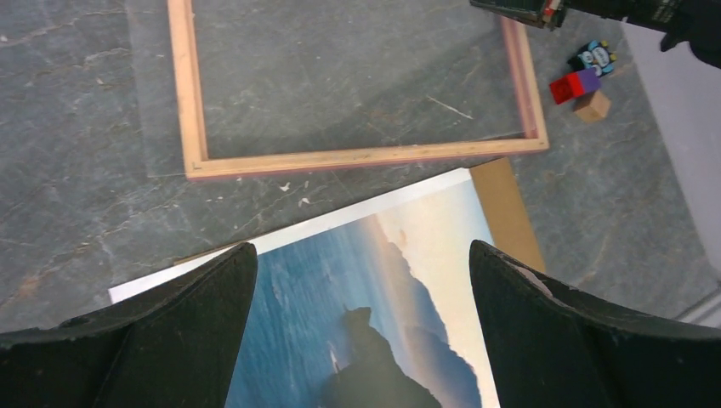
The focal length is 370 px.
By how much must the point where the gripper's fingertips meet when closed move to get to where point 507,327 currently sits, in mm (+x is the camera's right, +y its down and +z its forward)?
(44, 18, -41)

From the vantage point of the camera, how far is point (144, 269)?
1.098ft

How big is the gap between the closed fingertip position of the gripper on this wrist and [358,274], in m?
0.25

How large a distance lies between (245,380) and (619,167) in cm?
57.9

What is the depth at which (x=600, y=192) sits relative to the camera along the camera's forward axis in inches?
20.78

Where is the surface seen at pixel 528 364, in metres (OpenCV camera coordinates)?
(0.042, 0.041, 0.095)

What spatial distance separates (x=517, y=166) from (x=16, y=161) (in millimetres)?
531

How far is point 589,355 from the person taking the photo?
0.07m

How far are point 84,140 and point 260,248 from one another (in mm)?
187

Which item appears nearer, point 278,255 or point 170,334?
point 170,334

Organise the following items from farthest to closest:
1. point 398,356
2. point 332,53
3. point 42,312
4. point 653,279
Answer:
1. point 653,279
2. point 332,53
3. point 398,356
4. point 42,312

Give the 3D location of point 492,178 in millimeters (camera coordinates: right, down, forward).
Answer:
(160, -34, 465)

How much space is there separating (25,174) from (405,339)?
1.282 ft

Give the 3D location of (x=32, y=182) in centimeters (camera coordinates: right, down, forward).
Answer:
(-29.1, -2.0, 31.7)

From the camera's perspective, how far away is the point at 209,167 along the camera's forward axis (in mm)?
344

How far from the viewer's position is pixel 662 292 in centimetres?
54.0

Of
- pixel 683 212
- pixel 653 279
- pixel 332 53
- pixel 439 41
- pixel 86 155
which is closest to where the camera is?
pixel 86 155

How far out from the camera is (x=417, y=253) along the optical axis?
41.9 cm

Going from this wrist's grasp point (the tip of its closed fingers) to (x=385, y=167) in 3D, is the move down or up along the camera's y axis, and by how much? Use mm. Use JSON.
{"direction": "up", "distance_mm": 63}

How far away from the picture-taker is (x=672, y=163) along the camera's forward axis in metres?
0.59

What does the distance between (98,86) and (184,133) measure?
0.09 metres

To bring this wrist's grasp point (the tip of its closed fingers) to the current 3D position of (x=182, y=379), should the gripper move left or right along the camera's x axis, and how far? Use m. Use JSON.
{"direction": "left", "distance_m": 0.043}

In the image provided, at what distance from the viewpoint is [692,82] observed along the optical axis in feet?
1.84

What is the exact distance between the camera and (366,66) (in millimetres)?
434

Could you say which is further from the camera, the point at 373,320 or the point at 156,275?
the point at 373,320

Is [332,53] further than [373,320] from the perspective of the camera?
Yes

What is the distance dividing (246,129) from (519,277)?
0.34m
